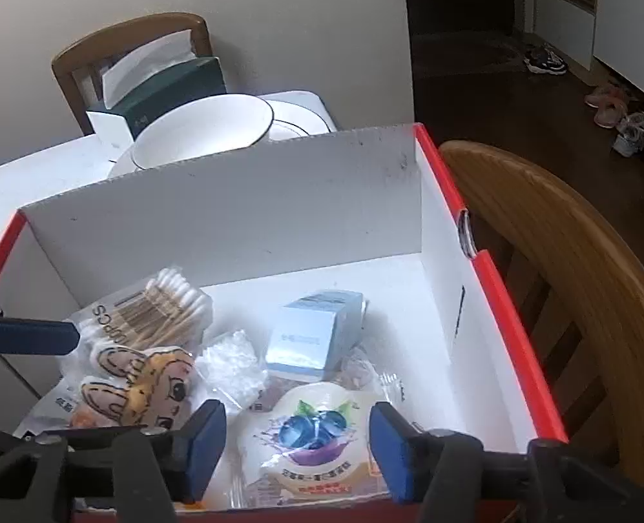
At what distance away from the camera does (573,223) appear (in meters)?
0.33

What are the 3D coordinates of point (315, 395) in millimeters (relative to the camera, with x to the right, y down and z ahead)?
(-3, 63, 220)

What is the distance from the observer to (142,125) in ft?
1.58

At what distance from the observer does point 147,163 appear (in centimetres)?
36.5

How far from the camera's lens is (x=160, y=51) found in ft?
1.66

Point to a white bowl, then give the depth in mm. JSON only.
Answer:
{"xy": [205, 129], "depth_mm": 399}

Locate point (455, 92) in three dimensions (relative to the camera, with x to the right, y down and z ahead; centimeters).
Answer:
(65.4, -83.7, 220.2)

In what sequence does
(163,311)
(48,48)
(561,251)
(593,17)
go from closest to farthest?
1. (163,311)
2. (561,251)
3. (48,48)
4. (593,17)

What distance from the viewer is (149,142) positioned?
1.246 ft

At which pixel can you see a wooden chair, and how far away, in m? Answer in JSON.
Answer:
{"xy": [606, 298], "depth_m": 0.297}

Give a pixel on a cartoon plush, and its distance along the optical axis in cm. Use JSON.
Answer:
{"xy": [134, 374], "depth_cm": 19.8}

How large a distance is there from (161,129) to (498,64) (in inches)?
97.52

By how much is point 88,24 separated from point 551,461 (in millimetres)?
1346

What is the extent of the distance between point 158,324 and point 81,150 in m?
0.46

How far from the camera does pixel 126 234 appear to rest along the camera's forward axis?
319 millimetres

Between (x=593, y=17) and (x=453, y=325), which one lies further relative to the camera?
(x=593, y=17)

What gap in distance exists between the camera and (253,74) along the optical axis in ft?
4.05

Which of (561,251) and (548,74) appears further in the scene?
(548,74)

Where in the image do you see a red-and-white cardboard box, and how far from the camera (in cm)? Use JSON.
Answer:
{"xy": [243, 205], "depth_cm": 31.5}

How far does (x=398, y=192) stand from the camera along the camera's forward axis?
0.32m

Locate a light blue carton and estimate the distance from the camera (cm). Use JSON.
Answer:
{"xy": [314, 336], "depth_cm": 23.0}

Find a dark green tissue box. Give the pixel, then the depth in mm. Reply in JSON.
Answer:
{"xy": [172, 91], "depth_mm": 502}

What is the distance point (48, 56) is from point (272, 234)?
1.17 m
